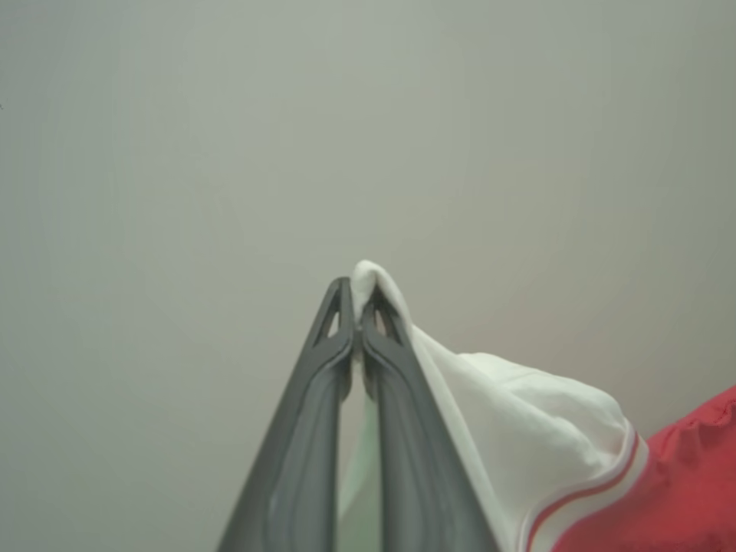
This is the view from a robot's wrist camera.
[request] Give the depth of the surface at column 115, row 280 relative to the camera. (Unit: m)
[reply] 0.328 m
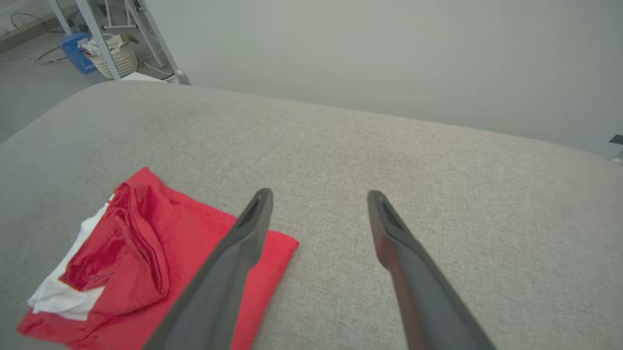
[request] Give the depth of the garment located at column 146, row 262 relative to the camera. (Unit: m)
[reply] 0.212 m
